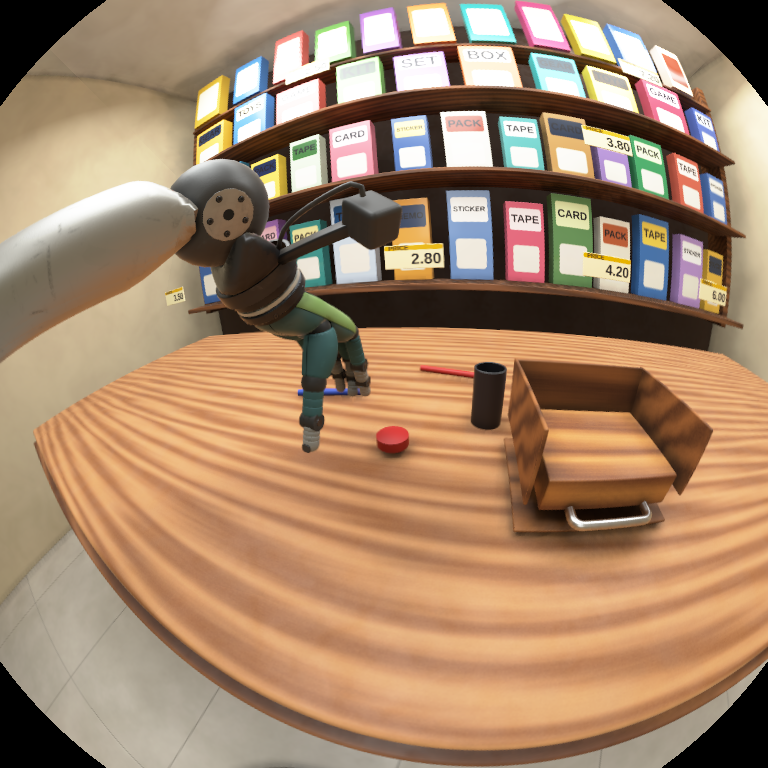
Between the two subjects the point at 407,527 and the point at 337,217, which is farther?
the point at 337,217

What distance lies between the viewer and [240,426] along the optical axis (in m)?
0.459

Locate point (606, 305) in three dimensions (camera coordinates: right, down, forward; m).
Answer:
(1.434, -0.506, 1.402)

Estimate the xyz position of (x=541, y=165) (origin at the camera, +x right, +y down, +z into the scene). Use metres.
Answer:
(0.708, -0.982, 0.878)

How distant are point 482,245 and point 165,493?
137.7cm

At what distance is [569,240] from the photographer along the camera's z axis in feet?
3.296

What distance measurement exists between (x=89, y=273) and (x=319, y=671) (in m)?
0.283

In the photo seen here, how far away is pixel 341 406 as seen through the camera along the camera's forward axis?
50.8 centimetres

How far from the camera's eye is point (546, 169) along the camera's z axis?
3.864 ft

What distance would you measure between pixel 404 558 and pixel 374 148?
1572 millimetres

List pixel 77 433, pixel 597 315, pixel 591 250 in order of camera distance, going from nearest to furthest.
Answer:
pixel 77 433 → pixel 591 250 → pixel 597 315

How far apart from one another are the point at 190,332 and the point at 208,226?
2393mm

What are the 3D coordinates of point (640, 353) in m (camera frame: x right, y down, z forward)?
(0.846, -0.101, 0.670)

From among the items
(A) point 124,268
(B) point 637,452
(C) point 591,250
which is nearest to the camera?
(A) point 124,268

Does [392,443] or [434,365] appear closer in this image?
[392,443]

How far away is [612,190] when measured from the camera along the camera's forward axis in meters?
0.797

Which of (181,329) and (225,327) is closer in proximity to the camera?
(181,329)

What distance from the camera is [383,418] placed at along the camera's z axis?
459 mm

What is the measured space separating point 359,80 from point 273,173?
28.11 inches

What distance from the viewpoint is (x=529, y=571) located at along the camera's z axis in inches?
7.48

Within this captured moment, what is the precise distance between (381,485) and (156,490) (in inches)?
12.76

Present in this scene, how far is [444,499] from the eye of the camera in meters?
0.289

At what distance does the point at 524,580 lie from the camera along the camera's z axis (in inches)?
7.20
